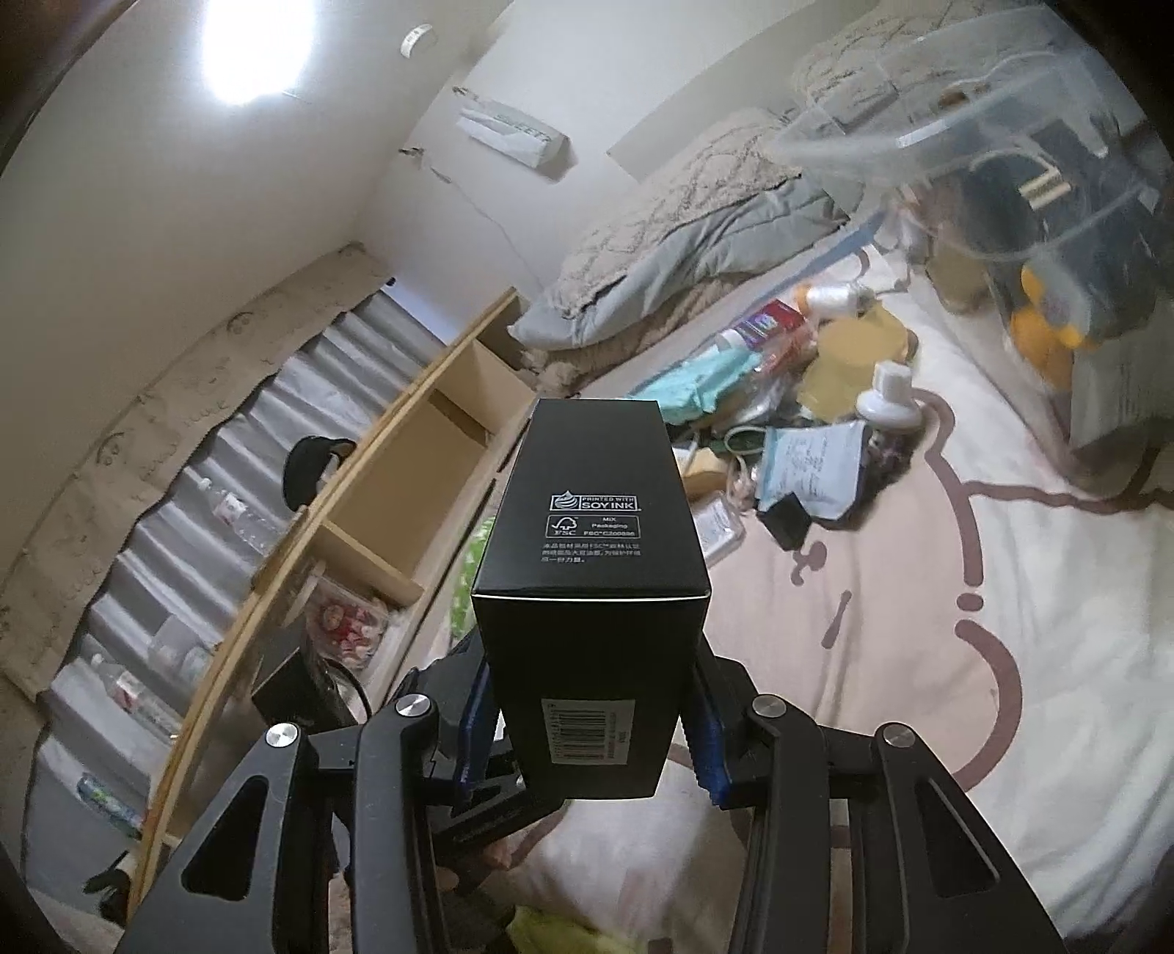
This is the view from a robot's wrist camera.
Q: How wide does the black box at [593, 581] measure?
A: 1.6 inches
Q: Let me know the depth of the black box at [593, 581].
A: 3.0 inches
